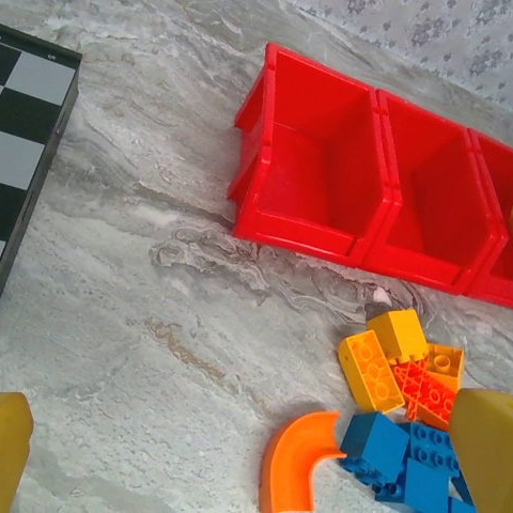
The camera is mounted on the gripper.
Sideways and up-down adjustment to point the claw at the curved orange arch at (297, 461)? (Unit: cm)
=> 4.3 cm right, 18.5 cm down
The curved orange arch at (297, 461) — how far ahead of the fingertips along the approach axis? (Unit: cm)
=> 13.5 cm
